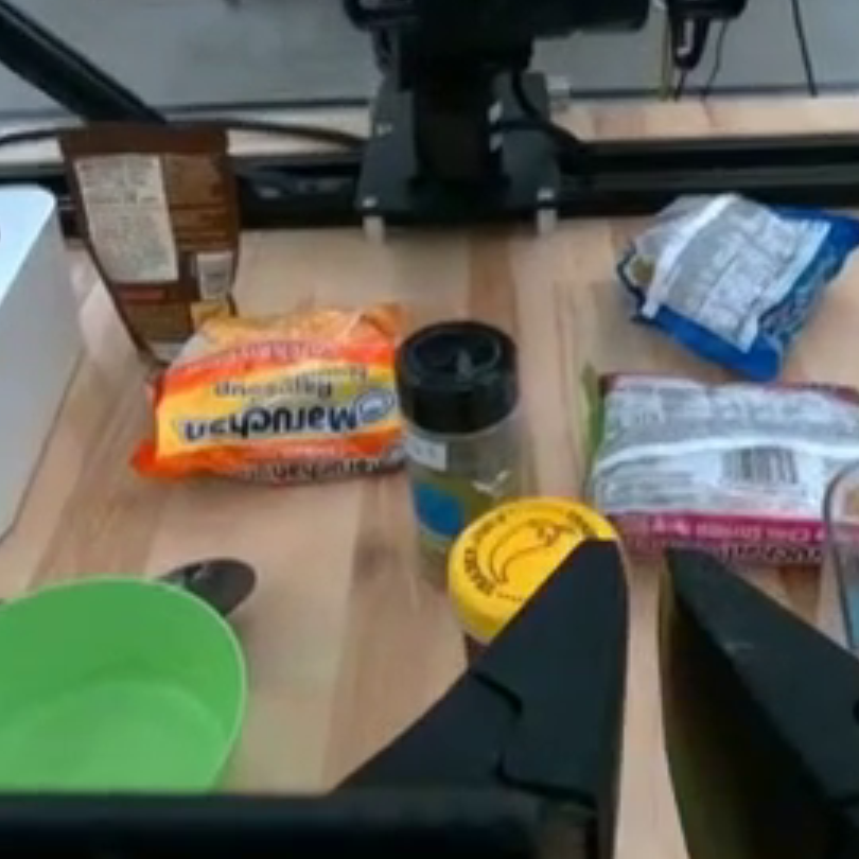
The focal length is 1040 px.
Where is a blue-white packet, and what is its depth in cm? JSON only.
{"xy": [736, 275], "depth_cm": 52.1}
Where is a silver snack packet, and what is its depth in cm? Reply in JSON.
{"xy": [730, 440], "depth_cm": 42.5}
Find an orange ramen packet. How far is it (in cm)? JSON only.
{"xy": [278, 399], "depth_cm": 47.0}
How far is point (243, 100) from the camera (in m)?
2.894
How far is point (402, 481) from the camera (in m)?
0.475
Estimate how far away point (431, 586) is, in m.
0.424
